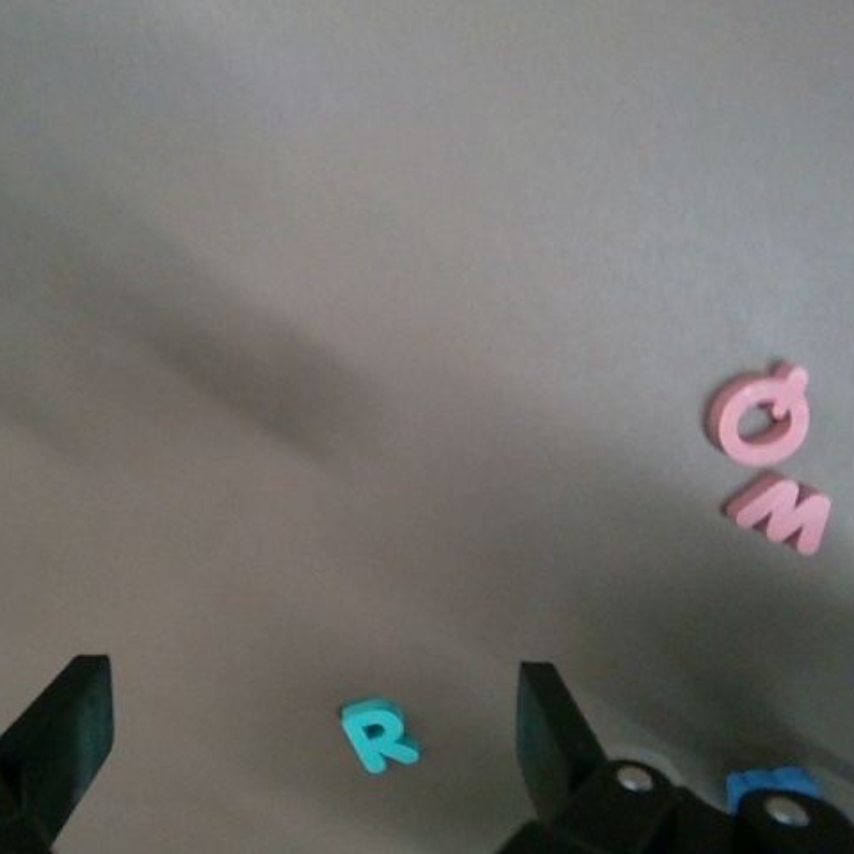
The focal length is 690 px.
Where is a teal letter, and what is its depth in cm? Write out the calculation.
Position in the image: (372, 721)
Opposite edges: (354, 747), (402, 723)
Size in pixels = √((402 − 354)² + (747 − 723)²) = 54 px
Actual size ≈ 2.4 cm
Depth = focal length × actual size ÷ size in pixels = 690 × 2.4 ÷ 54 = 30.7 cm
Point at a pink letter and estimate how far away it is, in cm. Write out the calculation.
Position in the image: (790, 507)
Opposite edges: (743, 492), (822, 527)
Size in pixels = √((822 − 743)² + (527 − 492)²) = 86 px
Actual size ≈ 3.4 cm
Depth = focal length × actual size ÷ size in pixels = 690 × 3.4 ÷ 86 = 27.3 cm
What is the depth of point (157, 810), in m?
0.335
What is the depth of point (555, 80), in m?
0.220
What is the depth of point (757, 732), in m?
0.301
